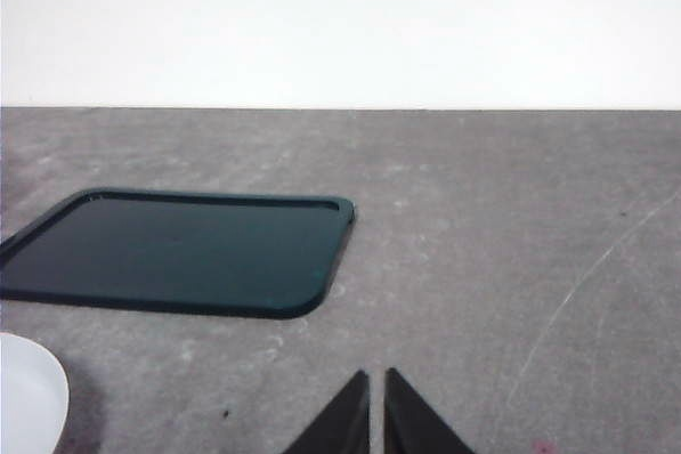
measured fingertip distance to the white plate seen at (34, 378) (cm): 25
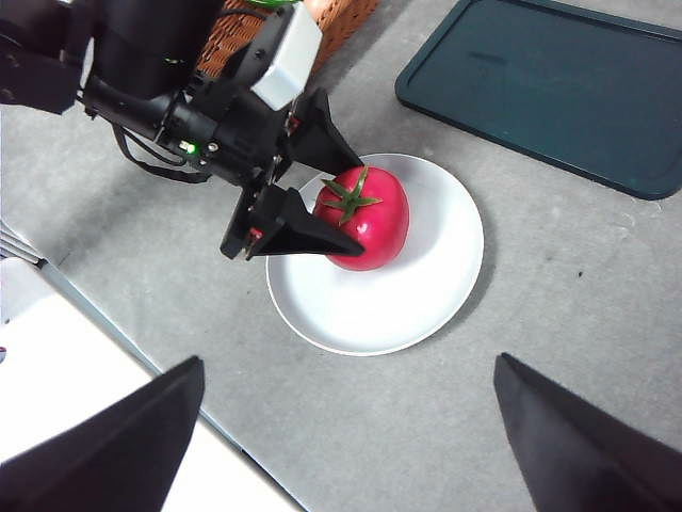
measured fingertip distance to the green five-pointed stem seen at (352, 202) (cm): 23
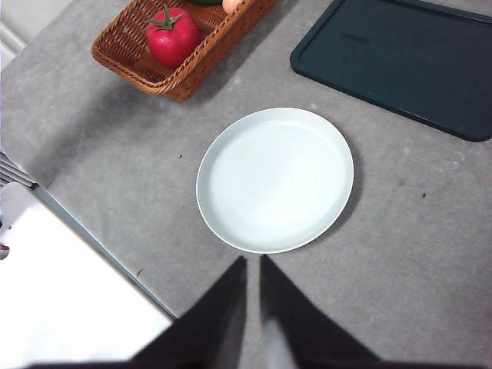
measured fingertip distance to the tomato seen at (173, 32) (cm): 43
